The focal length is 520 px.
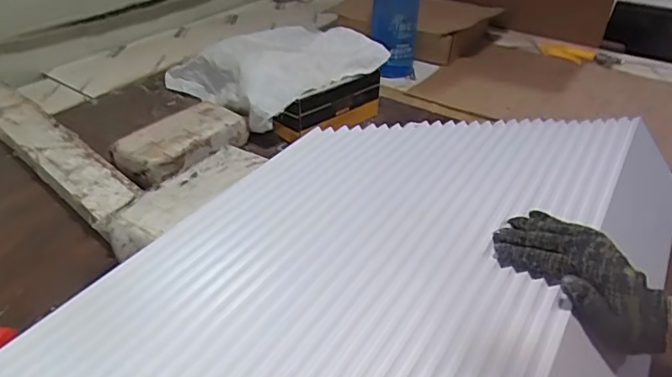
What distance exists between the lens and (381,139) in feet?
2.649

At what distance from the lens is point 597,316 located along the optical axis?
0.508 m

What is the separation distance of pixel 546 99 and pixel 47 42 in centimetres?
123.7

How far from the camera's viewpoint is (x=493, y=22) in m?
1.684

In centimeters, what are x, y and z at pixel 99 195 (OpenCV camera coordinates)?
(-34.0, 1.0, 74.5)

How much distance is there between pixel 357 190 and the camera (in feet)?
2.321

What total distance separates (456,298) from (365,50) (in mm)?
603

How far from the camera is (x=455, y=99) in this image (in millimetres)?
1335

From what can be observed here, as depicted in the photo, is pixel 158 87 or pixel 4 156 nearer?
pixel 4 156

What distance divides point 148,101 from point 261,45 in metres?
0.264

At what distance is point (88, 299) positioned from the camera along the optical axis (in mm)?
501

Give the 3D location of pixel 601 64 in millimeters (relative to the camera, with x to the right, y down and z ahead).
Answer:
(710, -332, 1383)

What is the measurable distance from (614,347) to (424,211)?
273 mm

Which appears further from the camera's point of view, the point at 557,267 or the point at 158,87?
the point at 158,87

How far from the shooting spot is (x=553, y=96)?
4.336 feet

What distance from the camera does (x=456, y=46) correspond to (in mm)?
1558

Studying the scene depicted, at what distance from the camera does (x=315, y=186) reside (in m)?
0.694

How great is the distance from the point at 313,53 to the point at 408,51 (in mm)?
336

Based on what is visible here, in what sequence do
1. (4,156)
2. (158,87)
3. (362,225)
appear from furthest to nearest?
(158,87)
(4,156)
(362,225)

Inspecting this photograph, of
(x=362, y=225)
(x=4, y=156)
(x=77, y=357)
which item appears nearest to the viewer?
(x=77, y=357)

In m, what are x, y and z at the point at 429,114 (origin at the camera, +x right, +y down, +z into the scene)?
(0.195, -0.156, 1.085)

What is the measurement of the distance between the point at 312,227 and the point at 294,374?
212mm

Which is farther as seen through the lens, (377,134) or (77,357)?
(377,134)
